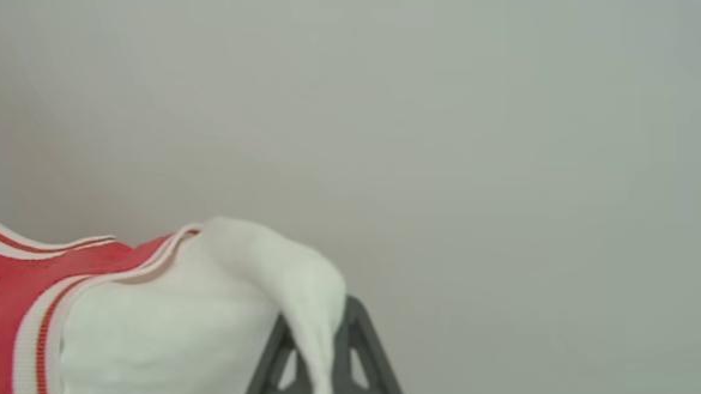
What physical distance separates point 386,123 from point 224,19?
0.311 ft

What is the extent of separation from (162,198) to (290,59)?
11.8 cm

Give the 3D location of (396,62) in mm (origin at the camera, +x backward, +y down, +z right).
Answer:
(-289, -63, 21)

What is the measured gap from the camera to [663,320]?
1.012 feet

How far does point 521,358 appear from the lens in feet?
1.11

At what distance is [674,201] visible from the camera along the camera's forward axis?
0.932ft

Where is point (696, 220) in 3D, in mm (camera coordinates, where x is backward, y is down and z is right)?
(-285, 12, 164)

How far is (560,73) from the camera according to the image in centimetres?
27.4

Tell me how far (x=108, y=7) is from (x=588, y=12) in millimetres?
232

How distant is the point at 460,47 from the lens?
280 mm

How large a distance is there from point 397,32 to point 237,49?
81 mm

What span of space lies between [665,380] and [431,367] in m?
0.13

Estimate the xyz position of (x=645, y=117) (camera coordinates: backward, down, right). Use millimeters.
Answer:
(-274, -35, 131)

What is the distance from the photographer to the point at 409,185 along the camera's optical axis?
1.021 ft

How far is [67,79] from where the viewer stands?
0.33 m

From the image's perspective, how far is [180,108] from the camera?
32.3cm

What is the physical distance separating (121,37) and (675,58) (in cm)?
26.5

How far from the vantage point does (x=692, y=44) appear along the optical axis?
0.849 feet
